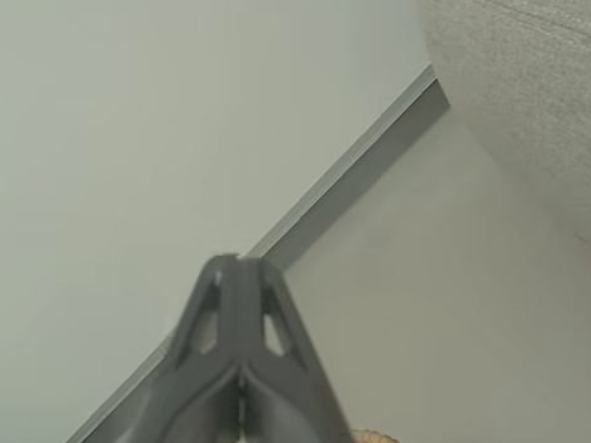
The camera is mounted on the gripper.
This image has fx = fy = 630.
| the spot at pixel x=295, y=209 distance from lens | 30.1 in. |
| the spot at pixel x=74, y=138 distance to camera | 24.7 in. |
| the spot at pixel x=367, y=296 z distance from camera | 28.1 in. |
